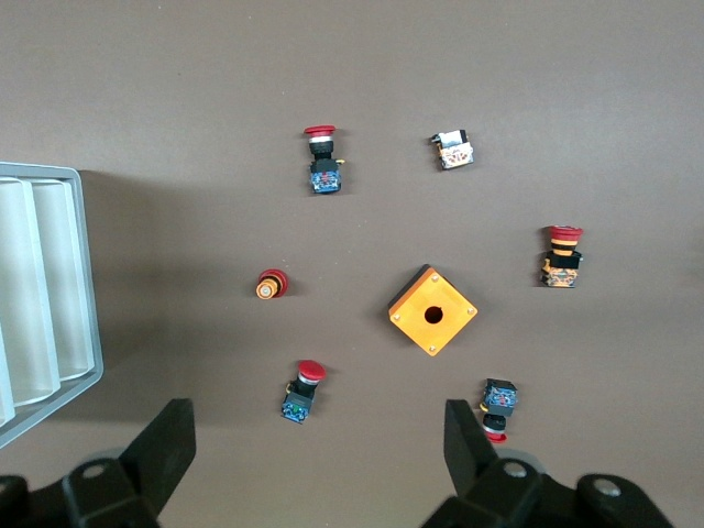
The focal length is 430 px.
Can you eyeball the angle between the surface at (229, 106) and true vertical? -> 90 degrees
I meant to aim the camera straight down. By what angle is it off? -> 10 degrees
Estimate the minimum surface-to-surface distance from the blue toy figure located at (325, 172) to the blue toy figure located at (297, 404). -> 22.3 cm
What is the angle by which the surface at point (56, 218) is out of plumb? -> 17 degrees
